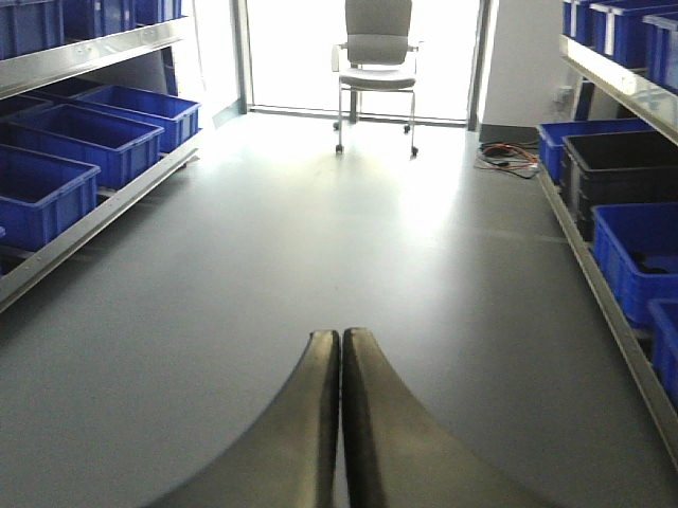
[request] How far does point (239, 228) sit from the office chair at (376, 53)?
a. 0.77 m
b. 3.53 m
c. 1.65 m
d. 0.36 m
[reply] c.
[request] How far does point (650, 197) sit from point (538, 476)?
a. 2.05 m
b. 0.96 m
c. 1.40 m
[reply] b.
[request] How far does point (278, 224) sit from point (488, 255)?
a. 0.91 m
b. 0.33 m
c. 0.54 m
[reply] a.
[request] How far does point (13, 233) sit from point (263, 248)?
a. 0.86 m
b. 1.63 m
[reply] a.
